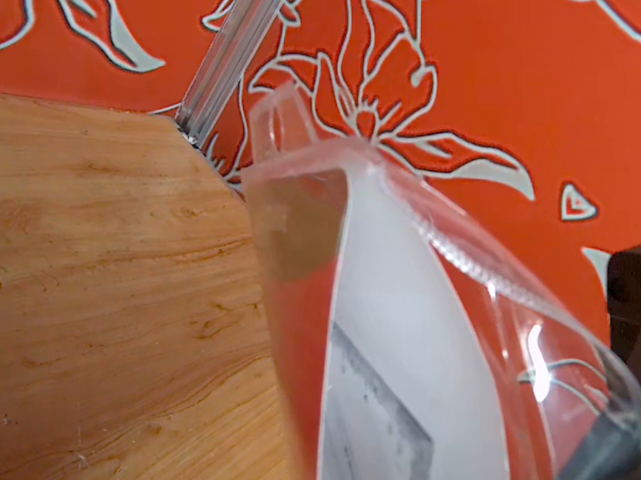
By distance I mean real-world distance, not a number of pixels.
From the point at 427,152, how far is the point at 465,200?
0.228 feet

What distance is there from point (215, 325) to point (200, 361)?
0.152 ft

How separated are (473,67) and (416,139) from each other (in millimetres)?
96

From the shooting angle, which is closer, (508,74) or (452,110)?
(508,74)

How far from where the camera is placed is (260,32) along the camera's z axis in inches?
27.54

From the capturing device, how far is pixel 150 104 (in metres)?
0.70

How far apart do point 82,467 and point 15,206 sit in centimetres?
21.3

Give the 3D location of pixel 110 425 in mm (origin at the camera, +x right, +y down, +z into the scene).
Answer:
(-128, 111, 349)

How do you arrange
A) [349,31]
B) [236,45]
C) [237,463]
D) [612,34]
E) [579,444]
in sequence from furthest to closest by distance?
[236,45] → [349,31] → [612,34] → [237,463] → [579,444]

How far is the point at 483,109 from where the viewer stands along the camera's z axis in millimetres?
558

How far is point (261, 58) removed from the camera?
71.0cm

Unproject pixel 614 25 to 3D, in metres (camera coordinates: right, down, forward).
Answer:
(0.289, -0.197, 0.478)

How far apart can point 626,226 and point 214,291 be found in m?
0.41

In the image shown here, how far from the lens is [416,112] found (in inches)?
23.65

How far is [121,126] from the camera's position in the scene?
2.024ft

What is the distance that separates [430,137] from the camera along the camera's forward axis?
23.37 inches

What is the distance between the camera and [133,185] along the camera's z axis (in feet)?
1.81

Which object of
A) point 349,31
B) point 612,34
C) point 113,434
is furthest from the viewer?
point 349,31

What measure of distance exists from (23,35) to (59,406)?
0.35 metres

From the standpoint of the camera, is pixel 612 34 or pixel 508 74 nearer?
pixel 612 34

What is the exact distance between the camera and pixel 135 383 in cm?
38.2

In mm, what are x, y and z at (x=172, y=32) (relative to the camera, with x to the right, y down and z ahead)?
(-162, -222, 653)

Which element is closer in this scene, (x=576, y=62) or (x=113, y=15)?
(x=576, y=62)
